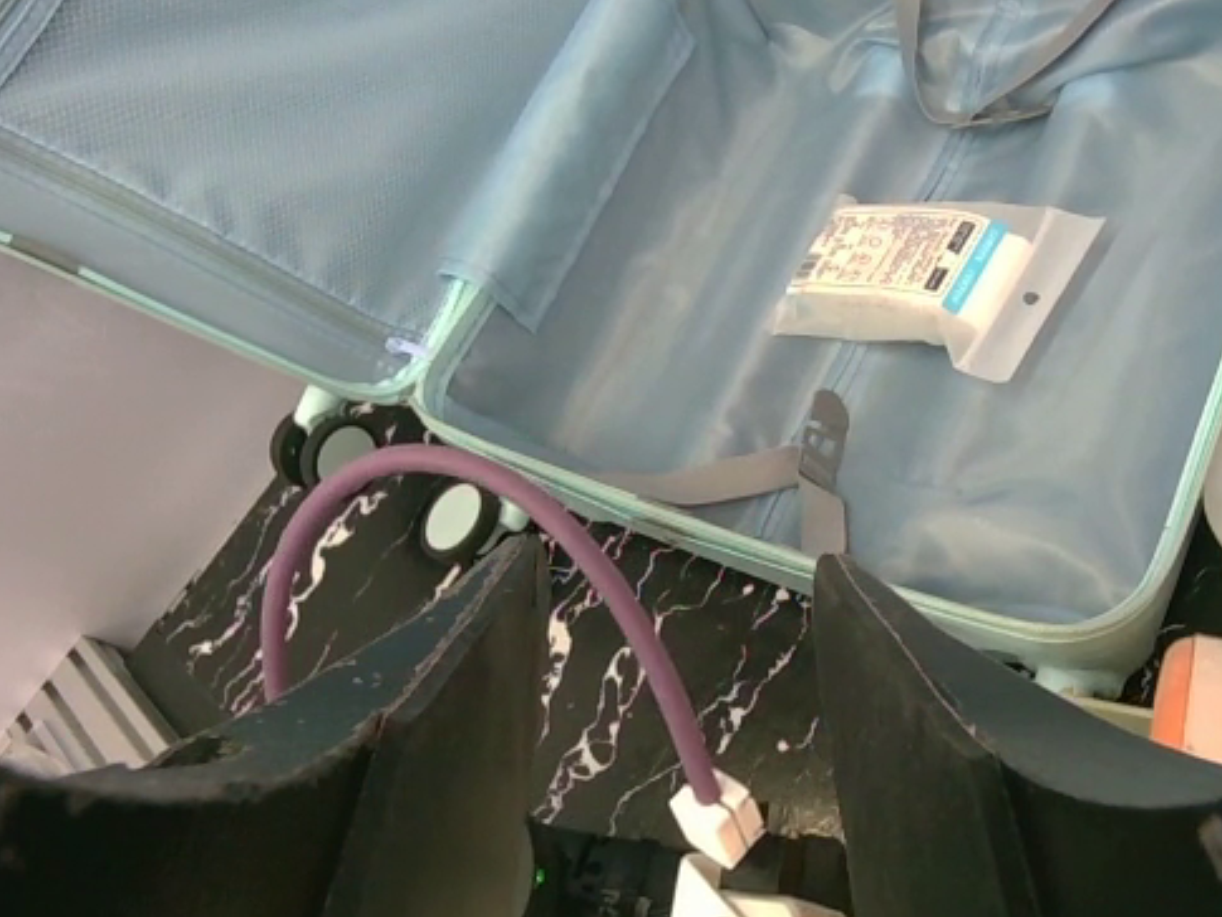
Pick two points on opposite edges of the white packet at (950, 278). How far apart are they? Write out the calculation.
Real size: about 14.6 cm
Edge pixels: (810, 248), (1054, 301)
Apparent size = sqrt((1054 - 810)^2 + (301 - 248)^2) = 250 px
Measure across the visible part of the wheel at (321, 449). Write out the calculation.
Real size: about 4.7 cm
Edge pixels: (298, 463), (363, 425)
Apparent size = sqrt((363 - 298)^2 + (463 - 425)^2) = 75 px
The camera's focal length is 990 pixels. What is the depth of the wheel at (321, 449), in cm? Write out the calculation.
Distance = focal length * real size / apparent size = 990 * 4.7 / 75 = 62.0 cm
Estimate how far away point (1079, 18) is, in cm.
57.6
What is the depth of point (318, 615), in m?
0.686
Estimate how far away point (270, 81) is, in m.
0.556
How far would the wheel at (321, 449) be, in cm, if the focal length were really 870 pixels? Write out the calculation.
Distance = focal length * real size / apparent size = 870 * 4.7 / 75 = 54.5 cm
